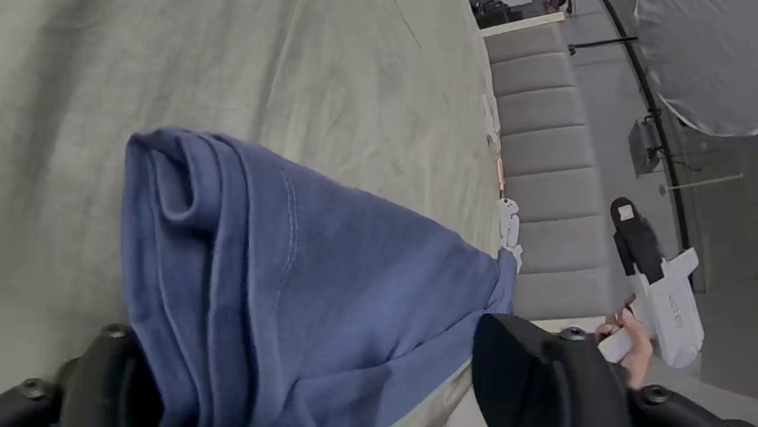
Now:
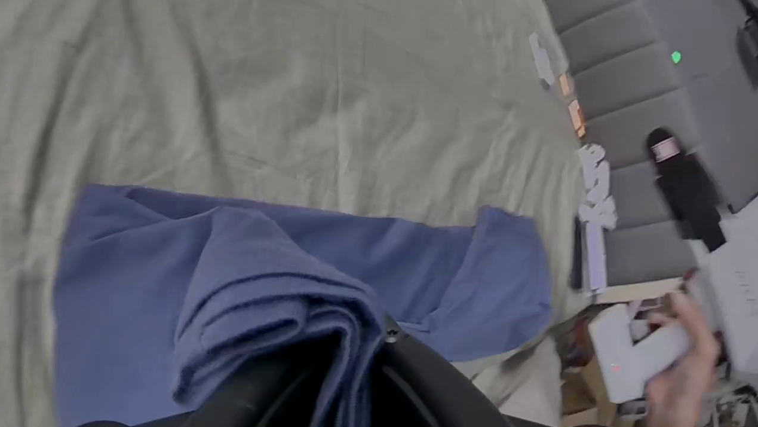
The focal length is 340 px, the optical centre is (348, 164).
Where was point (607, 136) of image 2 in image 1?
[522, 194]
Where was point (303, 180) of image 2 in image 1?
[427, 202]
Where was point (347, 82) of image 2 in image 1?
[436, 122]
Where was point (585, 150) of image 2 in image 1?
[503, 202]
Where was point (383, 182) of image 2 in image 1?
[447, 209]
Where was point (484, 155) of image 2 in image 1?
[471, 196]
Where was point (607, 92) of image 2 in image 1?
[525, 158]
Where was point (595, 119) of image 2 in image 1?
[512, 178]
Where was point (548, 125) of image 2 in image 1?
[489, 176]
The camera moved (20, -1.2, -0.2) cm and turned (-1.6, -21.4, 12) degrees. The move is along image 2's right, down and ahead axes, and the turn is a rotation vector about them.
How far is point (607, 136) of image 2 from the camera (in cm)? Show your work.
In image 1: (522, 194)
Lens distortion: too large to triangulate
Depth ~ 77.3 cm
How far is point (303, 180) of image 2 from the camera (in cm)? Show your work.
In image 1: (427, 202)
Lens distortion: small
With the camera's turn undone = (427, 202) rotated by (1.6, 21.4, -12) degrees = (587, 163)
Parallax in x = 587 - 303 = 284 px
Pixels from centre = 587 - 348 = 239 px
Depth = (focal length * move right - pixels from centre * move ahead) / parallax = (340 * 20 - 239 * (-0.2)) / 284 = (6800 - (-47.8)) / 284 = 6847.8 / 284 = 24.1 cm
